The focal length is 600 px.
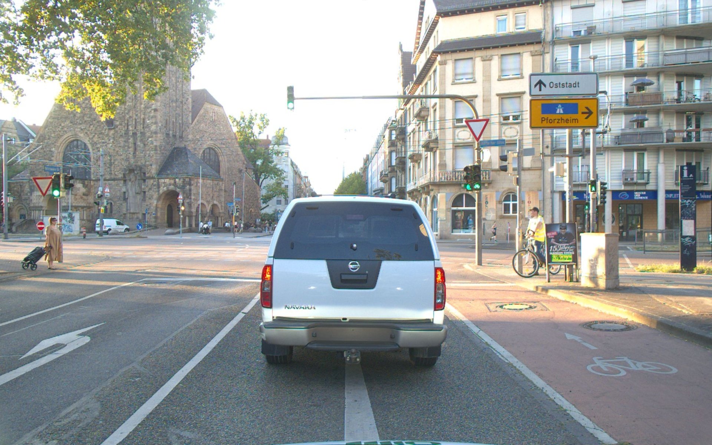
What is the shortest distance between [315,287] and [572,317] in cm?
530

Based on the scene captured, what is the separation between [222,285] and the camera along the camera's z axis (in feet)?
43.8

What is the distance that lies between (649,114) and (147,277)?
42063mm

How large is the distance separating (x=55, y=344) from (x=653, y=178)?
154 feet

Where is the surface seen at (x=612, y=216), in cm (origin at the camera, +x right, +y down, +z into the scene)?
(2100, -24, 5025)

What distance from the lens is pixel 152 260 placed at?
23373 mm

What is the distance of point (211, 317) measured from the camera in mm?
9318

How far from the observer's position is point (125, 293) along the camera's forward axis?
12.4 meters

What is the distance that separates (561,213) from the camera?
48.2 m

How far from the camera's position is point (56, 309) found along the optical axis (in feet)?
34.8

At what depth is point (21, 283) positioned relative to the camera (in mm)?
15801

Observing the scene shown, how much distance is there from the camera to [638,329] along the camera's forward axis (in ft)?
26.7

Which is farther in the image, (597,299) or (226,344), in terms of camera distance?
(597,299)

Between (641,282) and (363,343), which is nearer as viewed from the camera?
(363,343)

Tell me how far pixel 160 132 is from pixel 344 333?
7671 centimetres

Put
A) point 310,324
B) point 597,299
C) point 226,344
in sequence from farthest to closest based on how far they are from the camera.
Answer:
point 597,299, point 226,344, point 310,324

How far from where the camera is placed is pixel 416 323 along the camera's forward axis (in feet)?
17.9

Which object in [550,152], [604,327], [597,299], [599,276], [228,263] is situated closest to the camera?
[604,327]

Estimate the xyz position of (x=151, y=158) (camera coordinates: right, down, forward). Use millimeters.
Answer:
(-26920, -7313, 76564)

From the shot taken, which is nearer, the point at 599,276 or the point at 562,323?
the point at 562,323

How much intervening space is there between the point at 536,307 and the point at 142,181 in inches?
2921

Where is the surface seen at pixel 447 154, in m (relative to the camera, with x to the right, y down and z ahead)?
(7.32, -5.27, 51.34)

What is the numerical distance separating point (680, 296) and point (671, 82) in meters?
42.0
